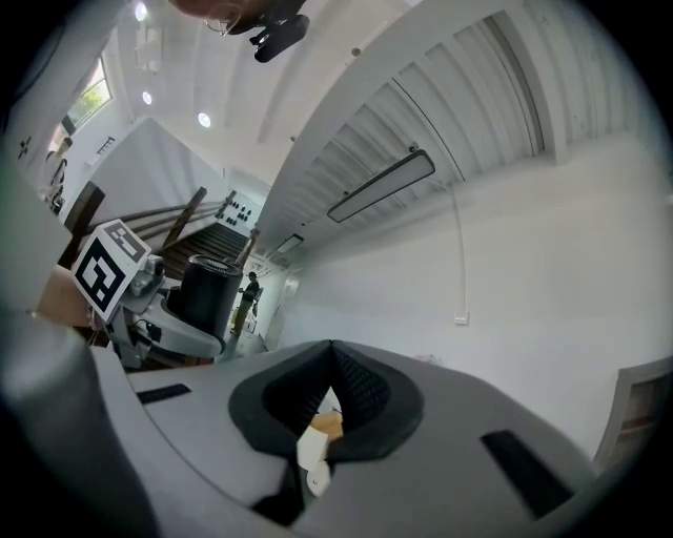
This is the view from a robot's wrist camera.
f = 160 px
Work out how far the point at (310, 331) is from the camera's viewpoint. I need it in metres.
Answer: approx. 2.309 metres
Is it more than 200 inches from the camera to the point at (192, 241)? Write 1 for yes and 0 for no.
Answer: 0
